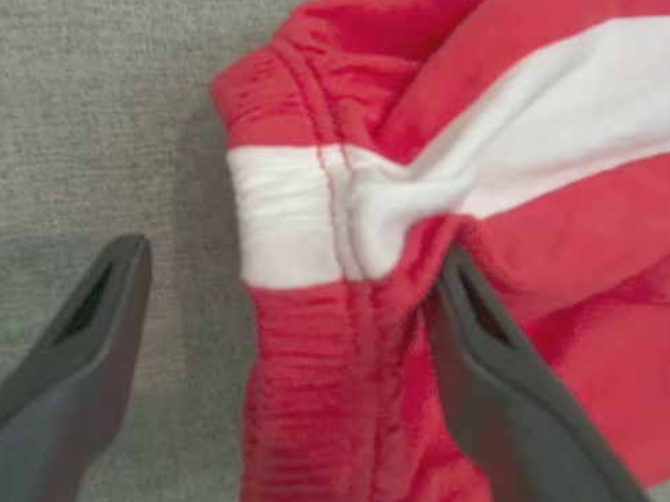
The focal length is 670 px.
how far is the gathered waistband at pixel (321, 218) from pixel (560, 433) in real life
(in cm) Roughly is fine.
4
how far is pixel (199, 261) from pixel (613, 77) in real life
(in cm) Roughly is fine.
9
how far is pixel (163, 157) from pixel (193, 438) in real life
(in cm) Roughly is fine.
6
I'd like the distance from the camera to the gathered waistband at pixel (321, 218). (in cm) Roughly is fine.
10
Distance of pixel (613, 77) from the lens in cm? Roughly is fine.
14
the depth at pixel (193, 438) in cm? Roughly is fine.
15
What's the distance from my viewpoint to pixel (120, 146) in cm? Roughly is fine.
14
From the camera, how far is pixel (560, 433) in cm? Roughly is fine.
7
